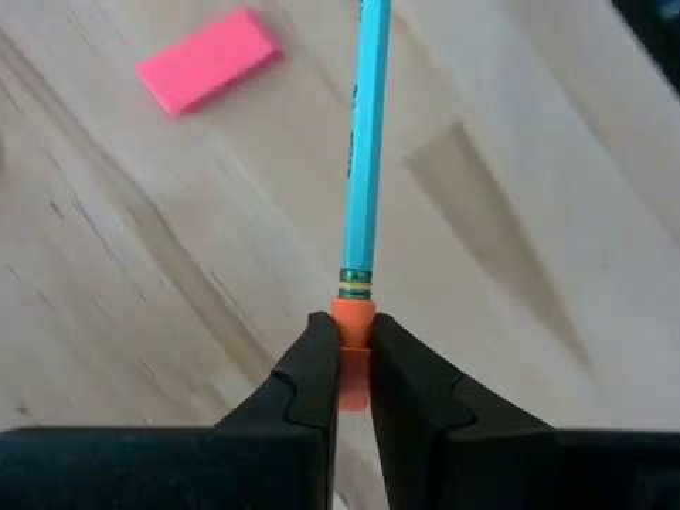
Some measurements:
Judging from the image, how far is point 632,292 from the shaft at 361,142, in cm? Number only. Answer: 17.0
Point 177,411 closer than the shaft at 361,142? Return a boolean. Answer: False
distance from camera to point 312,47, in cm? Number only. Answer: 18.2
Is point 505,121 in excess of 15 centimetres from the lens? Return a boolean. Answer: True
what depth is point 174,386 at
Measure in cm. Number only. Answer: 15.2
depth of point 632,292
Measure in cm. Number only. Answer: 20.9
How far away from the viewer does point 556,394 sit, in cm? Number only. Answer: 19.1
